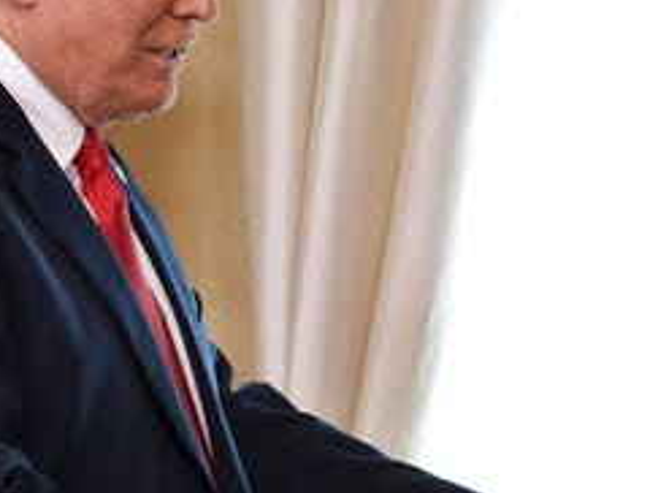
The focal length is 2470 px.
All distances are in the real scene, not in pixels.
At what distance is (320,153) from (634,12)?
0.52 meters

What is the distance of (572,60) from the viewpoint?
3679 millimetres

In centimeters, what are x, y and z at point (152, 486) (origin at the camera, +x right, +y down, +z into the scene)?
(-17, 24, 245)

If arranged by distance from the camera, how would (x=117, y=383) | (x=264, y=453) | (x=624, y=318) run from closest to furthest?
1. (x=117, y=383)
2. (x=264, y=453)
3. (x=624, y=318)

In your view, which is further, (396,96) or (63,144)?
(396,96)

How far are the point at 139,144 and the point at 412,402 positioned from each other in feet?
2.11

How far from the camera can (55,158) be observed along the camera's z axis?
2.49 meters

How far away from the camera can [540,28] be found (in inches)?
145

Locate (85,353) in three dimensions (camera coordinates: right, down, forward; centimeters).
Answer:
(-23, 10, 236)

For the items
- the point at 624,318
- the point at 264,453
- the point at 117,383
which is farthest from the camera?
the point at 624,318

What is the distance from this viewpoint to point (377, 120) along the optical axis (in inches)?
149

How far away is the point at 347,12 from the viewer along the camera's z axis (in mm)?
3734

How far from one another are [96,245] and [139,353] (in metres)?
0.12

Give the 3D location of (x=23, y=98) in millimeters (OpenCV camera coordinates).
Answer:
(-305, -148, 2505)

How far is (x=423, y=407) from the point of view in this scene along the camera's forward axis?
3.77 meters

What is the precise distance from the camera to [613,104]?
3.66m

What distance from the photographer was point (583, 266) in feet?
12.1

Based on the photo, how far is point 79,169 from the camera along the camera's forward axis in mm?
2583

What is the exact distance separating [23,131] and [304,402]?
144cm

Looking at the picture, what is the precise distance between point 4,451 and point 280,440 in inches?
34.7

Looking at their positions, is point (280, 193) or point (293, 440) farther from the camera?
point (280, 193)

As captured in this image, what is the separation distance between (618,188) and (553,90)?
0.18 m

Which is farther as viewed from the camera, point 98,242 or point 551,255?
point 551,255
